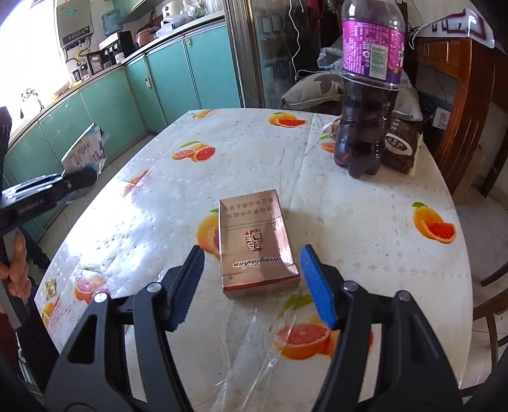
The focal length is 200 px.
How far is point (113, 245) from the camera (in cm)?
18.3
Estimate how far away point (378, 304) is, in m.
0.061
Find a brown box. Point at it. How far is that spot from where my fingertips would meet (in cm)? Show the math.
Where the fingertips would meet: at (254, 252), depth ≈ 12.9 cm
Brown box: at (256, 256), depth ≈ 13.7 cm
Forward = object depth - fingertip depth = 13.7 - 12.9 = 0.8 cm
Right of the fingertips ≈ 0.2 cm
Down from the fingertips ≈ 0.6 cm
Distance = sqrt(forward^2 + right^2 + down^2) = sqrt(0.8^2 + 0.2^2 + 0.6^2) = 1.0 cm
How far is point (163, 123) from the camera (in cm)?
128.1
